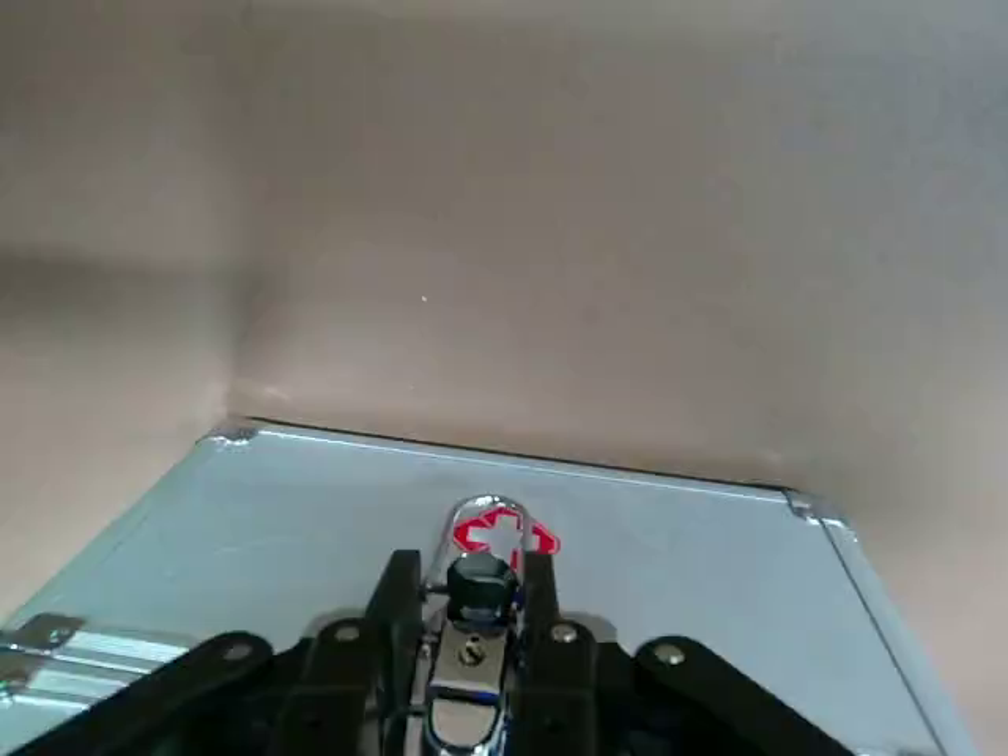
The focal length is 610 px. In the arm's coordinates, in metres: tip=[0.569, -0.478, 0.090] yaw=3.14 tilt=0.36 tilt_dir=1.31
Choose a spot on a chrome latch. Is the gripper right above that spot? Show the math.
Chrome latch: pixel (463, 703)
Spot straight below the gripper: (474, 584)
Error right in the image ≈ 0.002 m
Error up in the image ≈ -0.002 m
Image right, in the arm's axes = (cos(yaw), sin(yaw)) = (cos(3.14), sin(3.14)) = (-1.000, 0.002)
Image up, in the arm's axes = (-sin(yaw), cos(yaw)) = (-0.002, -1.000)
Move = error right * image right + error up * image up = 0.002 * (-1.000, 0.002) + (-0.002) * (-0.002, -1.000) = (-0.002, 0.002) m
Target = tip + move = (0.569, -0.478) + (-0.002, 0.002) = (0.567, -0.476) m
Length of the move = sqrt((-0.002)^2 + 0.002^2) = 0.003 m
Lined up (within 0.02 m)? 0.003 < 0.02, so yes
